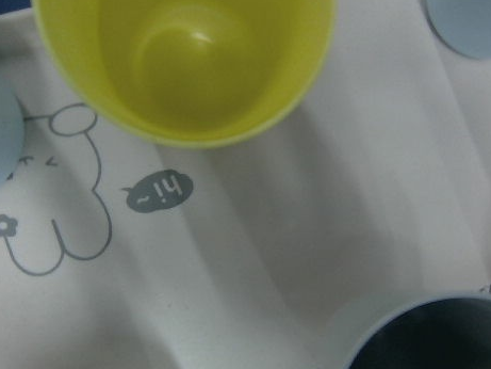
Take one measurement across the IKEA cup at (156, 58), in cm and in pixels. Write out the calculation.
Real span ≈ 6.9 cm
Endpoints: (52, 58), (324, 58)
Span in the image = 324 - 52 = 272 px
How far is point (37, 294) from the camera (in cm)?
20.5
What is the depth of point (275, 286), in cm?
22.2
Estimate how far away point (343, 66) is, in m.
0.218
